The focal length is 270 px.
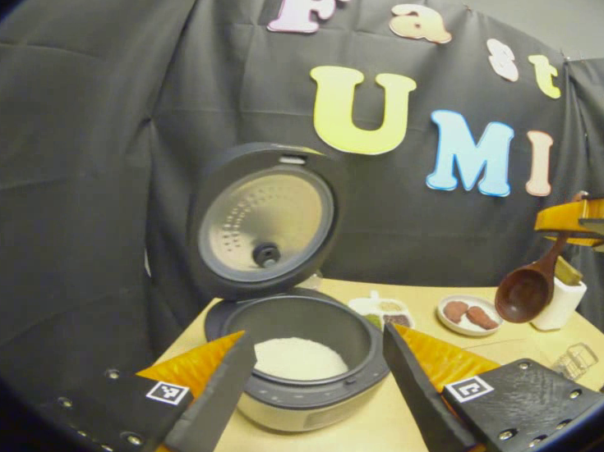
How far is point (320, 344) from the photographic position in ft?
1.466

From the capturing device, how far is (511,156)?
73.0 cm

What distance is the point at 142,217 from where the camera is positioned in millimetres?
746

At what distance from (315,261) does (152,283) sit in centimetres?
75.9

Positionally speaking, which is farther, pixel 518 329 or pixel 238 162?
pixel 518 329

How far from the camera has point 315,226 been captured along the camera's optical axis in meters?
0.431

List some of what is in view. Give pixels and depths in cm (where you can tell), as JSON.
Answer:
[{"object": "rice cooker", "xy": [304, 389], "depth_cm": 24.4}, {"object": "clear container", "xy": [575, 358]}, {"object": "wooden spoon", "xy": [524, 292]}, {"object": "white chopstick holder", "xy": [563, 303]}]

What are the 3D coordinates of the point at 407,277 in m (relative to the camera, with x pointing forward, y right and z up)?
(0.896, 0.383, -0.223)

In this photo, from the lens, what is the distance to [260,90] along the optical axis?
72.6 cm

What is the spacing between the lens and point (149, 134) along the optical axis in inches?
28.22

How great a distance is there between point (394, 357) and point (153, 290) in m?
1.002

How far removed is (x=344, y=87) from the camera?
2.354 feet

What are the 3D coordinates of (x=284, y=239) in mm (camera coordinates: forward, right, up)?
(419, -28, -26)

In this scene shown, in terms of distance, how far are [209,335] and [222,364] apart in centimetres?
25.4

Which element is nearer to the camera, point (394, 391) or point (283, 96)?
point (394, 391)

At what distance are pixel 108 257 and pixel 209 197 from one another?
59.3cm

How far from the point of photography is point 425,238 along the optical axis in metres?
0.851

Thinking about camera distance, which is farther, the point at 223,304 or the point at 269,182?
the point at 223,304
